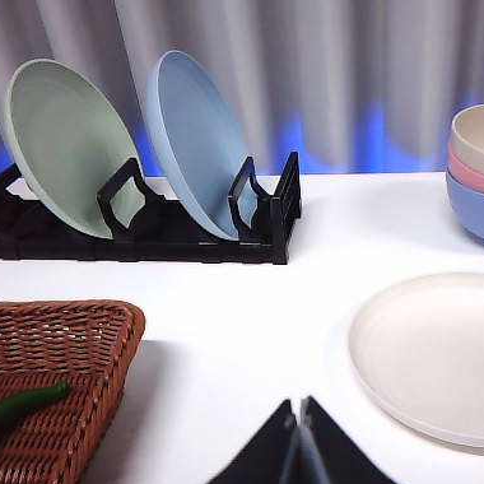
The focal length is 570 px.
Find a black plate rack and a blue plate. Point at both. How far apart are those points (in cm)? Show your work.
Black plate rack: pixel (116, 228), depth ≈ 61.8 cm
Blue plate: pixel (200, 140), depth ≈ 62.6 cm
Difference across the image ≈ 13.1 cm
Depth difference = 62.6 - 61.8 = 0.8 cm
Straight-line distance = √(difference across the image² + depth difference²) = √(13.1² + 0.8²) = 13.1 cm
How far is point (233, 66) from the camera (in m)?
0.70
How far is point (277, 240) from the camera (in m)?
0.59
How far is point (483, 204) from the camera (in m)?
0.56
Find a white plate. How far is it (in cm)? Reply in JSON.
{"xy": [480, 357], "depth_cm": 46.8}
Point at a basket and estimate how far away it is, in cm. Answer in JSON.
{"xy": [47, 344], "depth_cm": 46.0}
